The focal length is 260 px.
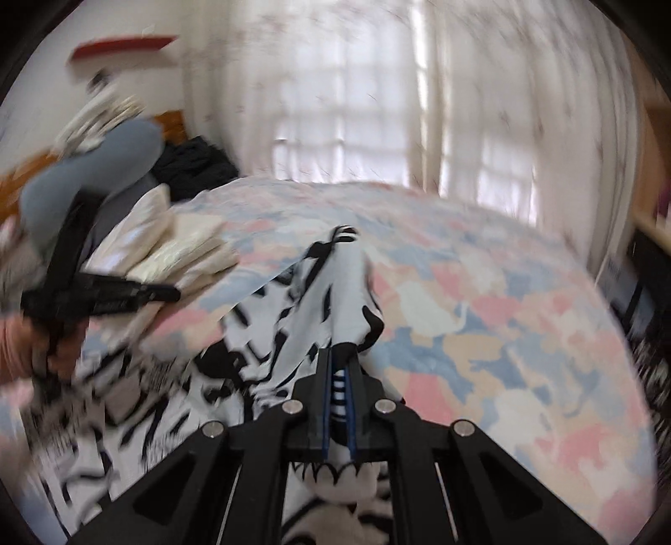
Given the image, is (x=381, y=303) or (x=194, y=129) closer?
(x=381, y=303)

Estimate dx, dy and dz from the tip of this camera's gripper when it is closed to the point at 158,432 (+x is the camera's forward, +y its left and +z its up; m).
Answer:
(0.072, 0.199, -0.125)

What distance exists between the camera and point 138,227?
0.338 meters

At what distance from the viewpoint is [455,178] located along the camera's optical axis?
97.1 cm

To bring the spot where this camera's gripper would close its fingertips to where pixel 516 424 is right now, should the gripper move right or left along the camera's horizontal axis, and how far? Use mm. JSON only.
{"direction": "right", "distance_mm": 217}

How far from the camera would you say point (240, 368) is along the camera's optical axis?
0.278m

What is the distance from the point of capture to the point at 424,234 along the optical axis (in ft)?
2.070

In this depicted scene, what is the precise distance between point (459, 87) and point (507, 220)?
579 millimetres

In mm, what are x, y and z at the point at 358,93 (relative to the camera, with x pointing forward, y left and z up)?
(889, -97, 851)

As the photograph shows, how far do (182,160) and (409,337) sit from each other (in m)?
1.305

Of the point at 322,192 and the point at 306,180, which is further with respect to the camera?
the point at 306,180

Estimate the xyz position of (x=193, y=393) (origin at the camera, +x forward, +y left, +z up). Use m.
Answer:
(0.251, 0.168, -0.125)

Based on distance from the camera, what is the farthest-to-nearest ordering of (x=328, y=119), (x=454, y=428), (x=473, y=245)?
(x=328, y=119)
(x=473, y=245)
(x=454, y=428)

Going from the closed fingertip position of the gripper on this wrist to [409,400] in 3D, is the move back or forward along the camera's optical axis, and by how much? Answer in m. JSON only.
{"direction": "forward", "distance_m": 0.137}

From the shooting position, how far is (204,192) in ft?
3.285

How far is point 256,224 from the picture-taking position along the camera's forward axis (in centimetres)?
67.0

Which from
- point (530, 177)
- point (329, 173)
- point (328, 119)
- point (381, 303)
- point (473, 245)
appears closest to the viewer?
point (381, 303)

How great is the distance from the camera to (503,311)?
0.385 metres

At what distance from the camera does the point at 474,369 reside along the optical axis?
0.298 metres

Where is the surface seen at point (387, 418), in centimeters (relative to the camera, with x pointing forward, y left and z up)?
(7.3, -1.6, -4.1)

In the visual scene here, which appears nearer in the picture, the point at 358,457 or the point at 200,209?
the point at 358,457

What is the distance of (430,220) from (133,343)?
0.781 meters

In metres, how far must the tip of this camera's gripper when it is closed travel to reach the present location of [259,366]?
0.183

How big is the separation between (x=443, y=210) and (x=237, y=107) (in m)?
1.140

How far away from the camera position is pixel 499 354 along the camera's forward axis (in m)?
0.313

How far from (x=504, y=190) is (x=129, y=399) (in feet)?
4.372
